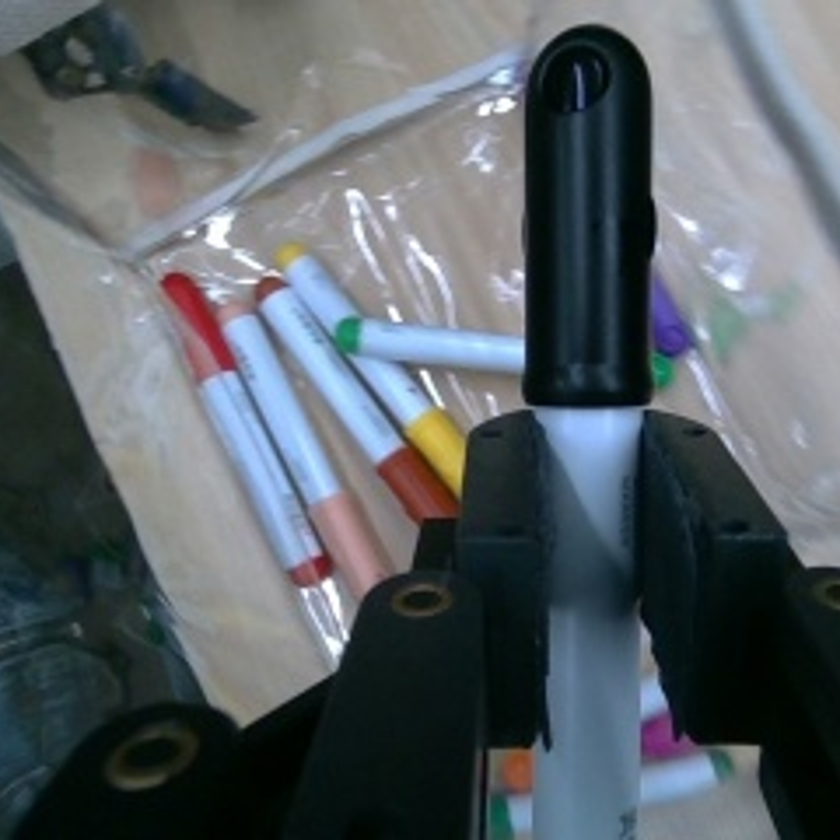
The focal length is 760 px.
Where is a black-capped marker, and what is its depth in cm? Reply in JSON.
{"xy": [586, 260], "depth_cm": 10.2}
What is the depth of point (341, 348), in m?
0.303
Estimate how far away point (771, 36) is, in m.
0.343
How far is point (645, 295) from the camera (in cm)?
10.8
